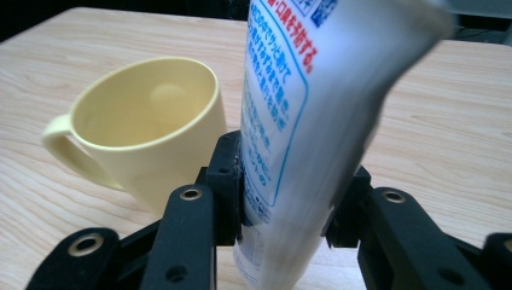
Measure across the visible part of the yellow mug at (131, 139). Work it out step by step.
True span: about 11.6 cm
Edge pixels: (98, 182), (193, 61)
Span in pixels = sqrt((193 - 98)^2 + (182 - 61)^2) = 154 px
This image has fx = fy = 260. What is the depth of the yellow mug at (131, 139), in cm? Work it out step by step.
Depth = focal length * true span / span in pixels = 260 * 11.6 / 154 = 19.6 cm
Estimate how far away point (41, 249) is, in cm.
20.4
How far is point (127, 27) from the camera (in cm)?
48.0
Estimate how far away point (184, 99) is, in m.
0.202
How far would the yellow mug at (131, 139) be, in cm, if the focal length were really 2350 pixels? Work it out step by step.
Depth = focal length * true span / span in pixels = 2350 * 11.6 / 154 = 177.0 cm
